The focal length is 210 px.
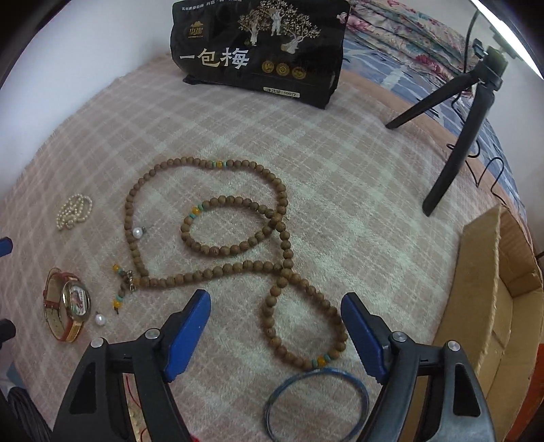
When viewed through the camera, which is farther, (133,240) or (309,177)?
(309,177)

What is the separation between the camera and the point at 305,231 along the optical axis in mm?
147

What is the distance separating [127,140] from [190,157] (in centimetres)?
10.2

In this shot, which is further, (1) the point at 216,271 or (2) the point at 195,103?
(2) the point at 195,103

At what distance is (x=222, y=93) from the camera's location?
218 mm

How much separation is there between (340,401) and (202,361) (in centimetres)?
9.3

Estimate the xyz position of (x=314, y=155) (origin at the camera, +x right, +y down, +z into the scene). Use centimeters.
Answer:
(3.8, -7.4, 17.9)

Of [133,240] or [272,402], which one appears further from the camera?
[133,240]

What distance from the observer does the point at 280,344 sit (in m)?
0.11

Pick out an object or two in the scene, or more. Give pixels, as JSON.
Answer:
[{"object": "black tripod", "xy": [462, 138]}, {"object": "open cardboard box", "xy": [493, 306]}, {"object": "blue bangle", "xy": [316, 405]}, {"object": "long brown bead necklace", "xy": [272, 218]}]

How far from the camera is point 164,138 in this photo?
179 mm

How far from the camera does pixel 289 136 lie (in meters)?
0.19

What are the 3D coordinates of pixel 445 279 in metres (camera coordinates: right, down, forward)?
(0.155, 0.038, 0.138)

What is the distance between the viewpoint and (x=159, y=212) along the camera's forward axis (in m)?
0.14

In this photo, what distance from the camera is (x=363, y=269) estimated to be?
0.455ft

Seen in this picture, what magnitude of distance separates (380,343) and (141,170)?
217 mm

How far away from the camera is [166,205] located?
148 mm

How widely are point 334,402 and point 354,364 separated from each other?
0.03m
